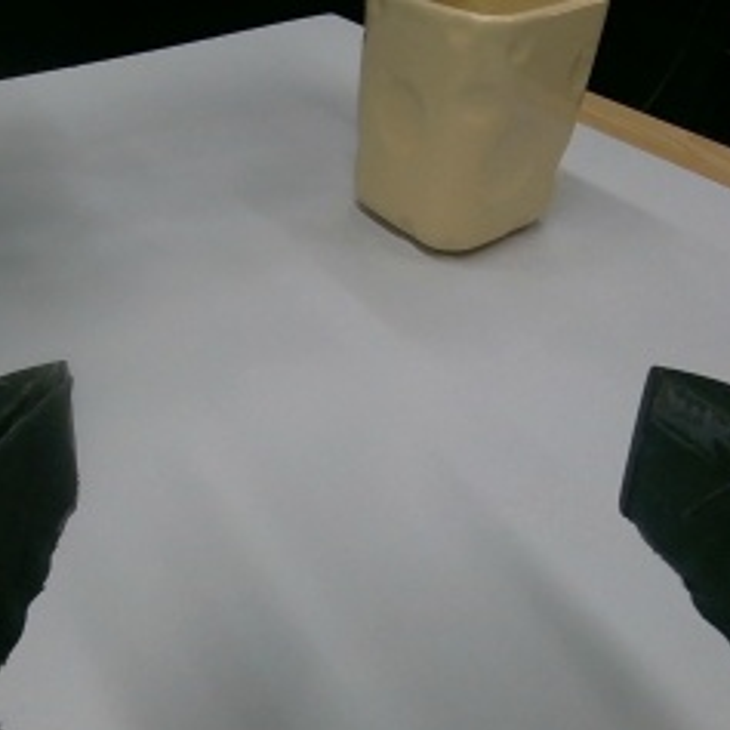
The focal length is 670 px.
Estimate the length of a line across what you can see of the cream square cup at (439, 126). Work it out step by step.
True span ≈ 9.8 cm
Endpoints: (358, 126), (574, 126)
Span in pixels = 574 − 358 = 216 px
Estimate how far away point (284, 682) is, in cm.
18.4
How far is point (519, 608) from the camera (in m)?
0.198
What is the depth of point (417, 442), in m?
0.244
